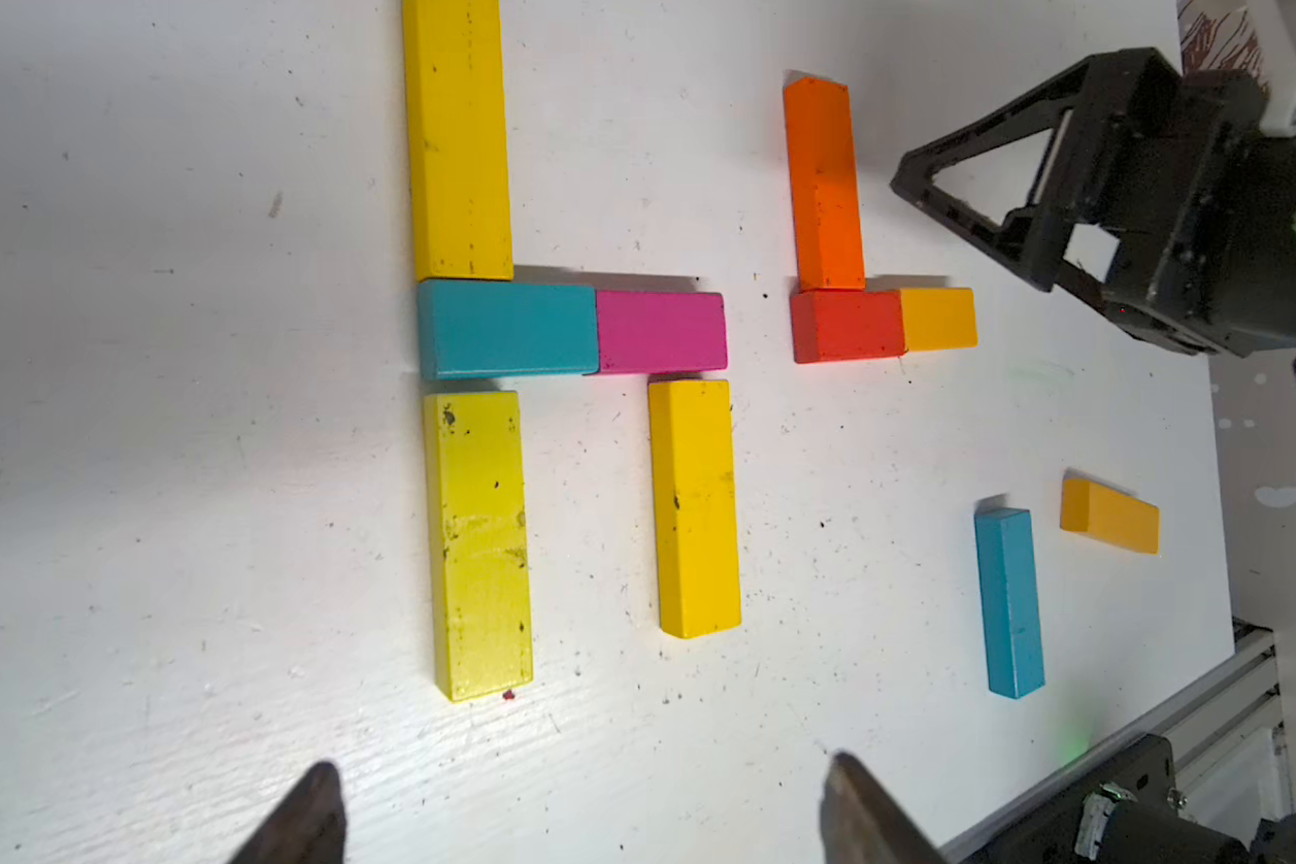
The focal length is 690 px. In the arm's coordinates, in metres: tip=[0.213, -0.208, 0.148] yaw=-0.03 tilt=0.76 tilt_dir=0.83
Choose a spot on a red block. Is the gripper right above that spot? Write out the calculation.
Red block: pixel (844, 323)
Going straight down, the gripper lands at: (345, 609)
Gap right in the image ≈ 0.207 m
Gap up in the image ≈ 0.096 m
Image right, in the arm's axes = (cos(yaw), sin(yaw)) = (cos(-0.03), sin(-0.03)) = (1.000, -0.030)
Image up, in the arm's axes = (-sin(yaw), cos(yaw)) = (0.030, 1.000)
Move = gap right · image right + gap up · image up = 0.207 · (1.000, -0.030) + 0.096 · (0.030, 1.000) = (0.210, 0.090) m
New position = tip + move = (0.213, -0.208) + (0.210, 0.090) = (0.423, -0.118) m
Length of the move = √(0.210² + 0.090²) = 0.228 m
Lined up (within 0.02 m)? 0.228 ≥ 0.02, so no
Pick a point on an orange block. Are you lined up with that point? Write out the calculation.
Orange block: pixel (818, 100)
Going straight down, the gripper lands at: (345, 609)
Gap right in the image ≈ 0.195 m
Gap up in the image ≈ 0.188 m
Image right, in the arm's axes = (cos(yaw), sin(yaw)) = (cos(-0.03), sin(-0.03)) = (1.000, -0.030)
Image up, in the arm's axes = (-sin(yaw), cos(yaw)) = (0.030, 1.000)
Move = gap right · image right + gap up · image up = 0.195 · (1.000, -0.030) + 0.188 · (0.030, 1.000) = (0.201, 0.182) m
New position = tip + move = (0.213, -0.208) + (0.201, 0.182) = (0.414, -0.026) m
Length of the move = √(0.201² + 0.182²) = 0.271 m
Lined up (within 0.02 m)? 0.271 ≥ 0.02, so no
